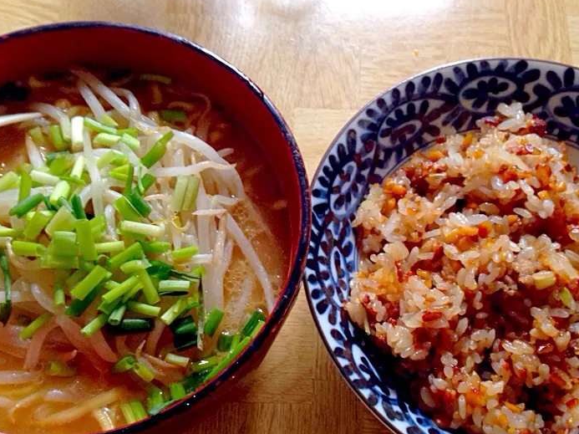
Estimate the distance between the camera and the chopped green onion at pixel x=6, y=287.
approximately 454 millimeters

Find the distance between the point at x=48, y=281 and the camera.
approximately 455 millimeters

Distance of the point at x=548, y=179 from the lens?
approximately 504 millimeters

